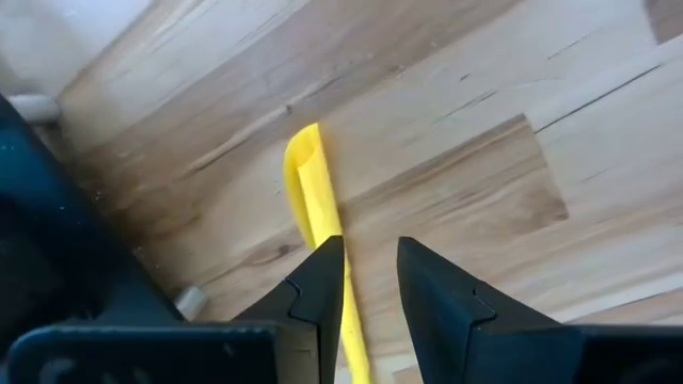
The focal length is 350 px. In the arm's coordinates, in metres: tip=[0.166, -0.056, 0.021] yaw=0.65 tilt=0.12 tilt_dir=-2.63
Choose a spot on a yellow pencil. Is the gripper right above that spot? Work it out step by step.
Yellow pencil: at (317, 214)
Where the gripper would land: (378, 218)
Gap right in the image ≈ -0.024 m
Gap up in the image ≈ 0.003 m
Image right, in the arm's axes = (cos(yaw), sin(yaw)) = (cos(0.65), sin(0.65)) = (0.796, 0.605)
Image up, in the arm's axes = (-sin(yaw), cos(yaw)) = (-0.605, 0.796)
Move = gap right × image right + gap up × image up = -0.024 × (0.796, 0.605) + 0.003 × (-0.605, 0.796) = (-0.021, -0.012) m
Target = tip + move = (0.166, -0.056) + (-0.021, -0.012) = (0.145, -0.068) m
Distance to move = √((-0.021)² + (-0.012)²) = 0.024 m
Lined up (within 0.02 m)? 0.024 ≥ 0.02, so no
